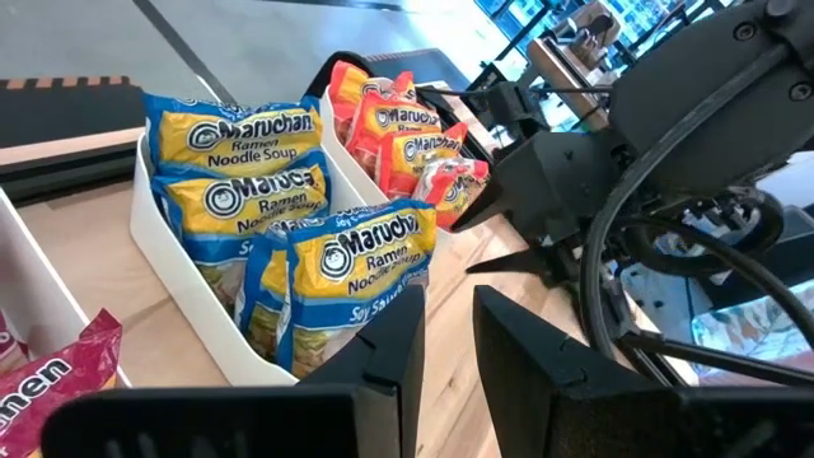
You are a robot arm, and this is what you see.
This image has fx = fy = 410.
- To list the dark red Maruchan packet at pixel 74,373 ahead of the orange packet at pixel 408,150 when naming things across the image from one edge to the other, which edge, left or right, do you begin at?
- Left
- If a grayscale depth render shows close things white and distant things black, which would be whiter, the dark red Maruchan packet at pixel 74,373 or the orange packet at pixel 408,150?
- The dark red Maruchan packet
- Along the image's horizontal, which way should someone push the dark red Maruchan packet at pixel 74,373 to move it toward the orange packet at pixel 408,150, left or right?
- Right
